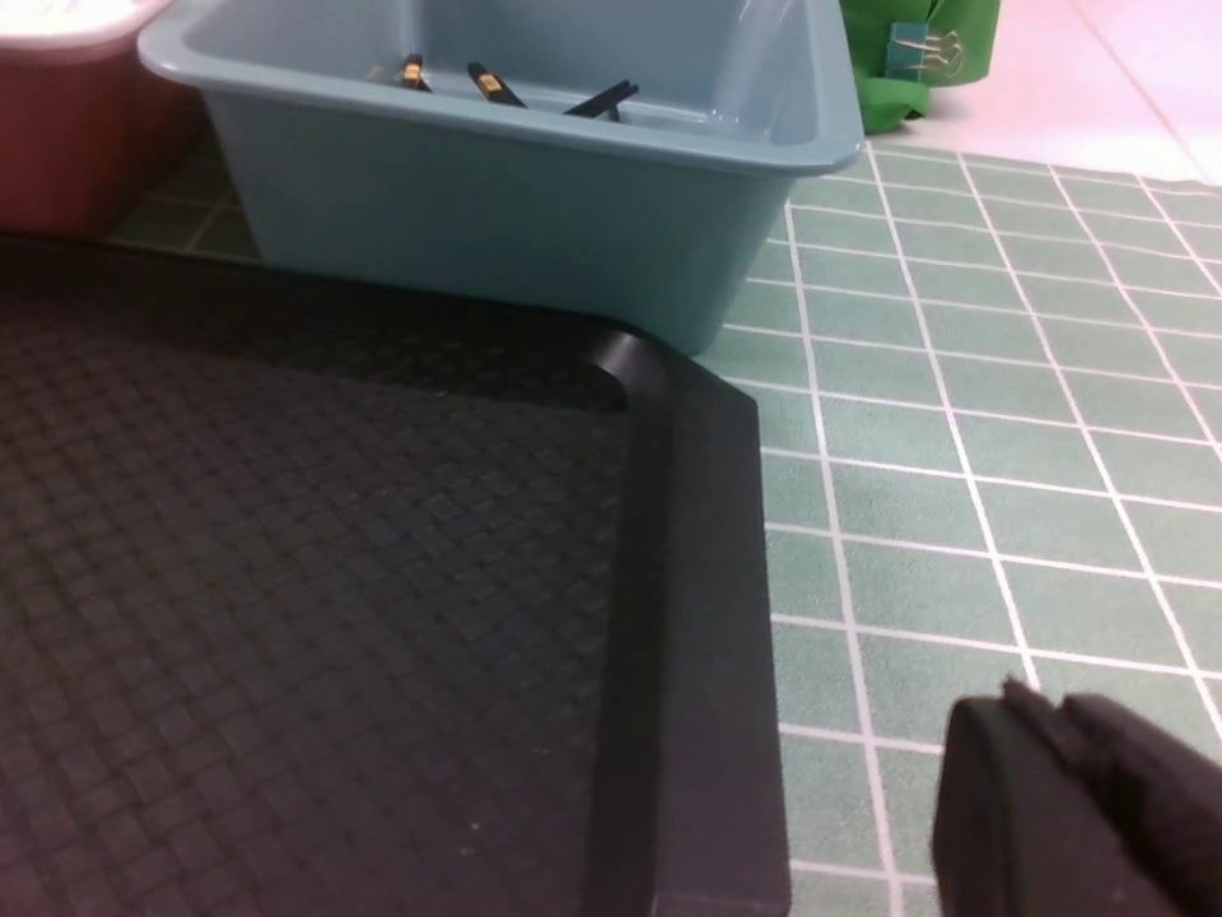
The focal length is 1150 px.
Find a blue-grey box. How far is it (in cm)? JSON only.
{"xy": [541, 217], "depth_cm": 38.2}
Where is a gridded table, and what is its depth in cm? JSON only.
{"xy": [1111, 446], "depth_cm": 41.7}
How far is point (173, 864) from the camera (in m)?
0.241
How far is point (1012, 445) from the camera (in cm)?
40.9
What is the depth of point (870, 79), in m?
0.629
